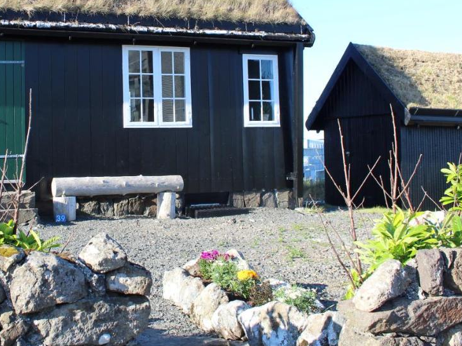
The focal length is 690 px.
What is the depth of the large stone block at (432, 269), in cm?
421.1
